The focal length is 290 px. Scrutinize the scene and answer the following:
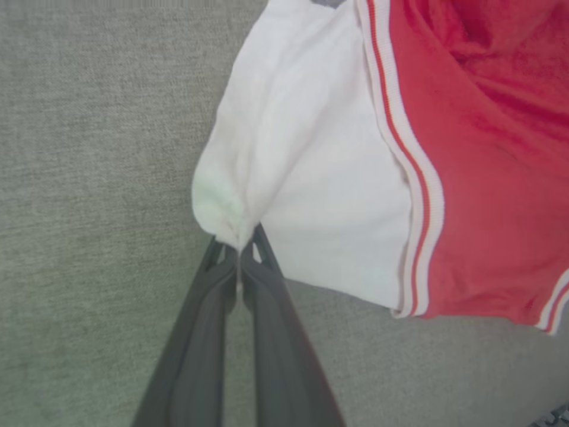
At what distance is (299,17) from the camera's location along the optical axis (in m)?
0.135

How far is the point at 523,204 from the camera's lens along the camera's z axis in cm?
16.6

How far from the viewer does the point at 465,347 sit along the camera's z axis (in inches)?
6.49

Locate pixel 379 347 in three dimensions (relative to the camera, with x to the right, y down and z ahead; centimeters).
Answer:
(4.5, 6.5, 14.6)

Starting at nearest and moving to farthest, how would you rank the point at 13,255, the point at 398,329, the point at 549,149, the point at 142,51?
the point at 13,255 < the point at 142,51 < the point at 398,329 < the point at 549,149

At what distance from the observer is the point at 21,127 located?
98 mm

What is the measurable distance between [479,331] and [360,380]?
7.6 cm

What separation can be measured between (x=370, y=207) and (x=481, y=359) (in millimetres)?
112

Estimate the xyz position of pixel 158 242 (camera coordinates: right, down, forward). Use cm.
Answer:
(-5.1, 1.2, 11.2)

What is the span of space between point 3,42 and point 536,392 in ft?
1.070

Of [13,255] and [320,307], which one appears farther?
[320,307]

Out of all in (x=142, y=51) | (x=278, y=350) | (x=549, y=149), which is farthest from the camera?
(x=549, y=149)

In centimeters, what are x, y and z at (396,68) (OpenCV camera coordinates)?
(5.5, -7.3, 14.9)

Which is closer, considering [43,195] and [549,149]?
[43,195]

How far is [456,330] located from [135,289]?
0.161 metres

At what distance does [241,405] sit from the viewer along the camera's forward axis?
0.123 metres

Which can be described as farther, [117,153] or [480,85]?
[480,85]

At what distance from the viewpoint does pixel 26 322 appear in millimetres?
95

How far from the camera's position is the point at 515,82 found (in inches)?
6.76

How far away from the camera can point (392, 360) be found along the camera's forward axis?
149 millimetres

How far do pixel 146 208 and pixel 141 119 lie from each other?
0.037m

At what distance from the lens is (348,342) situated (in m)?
0.140
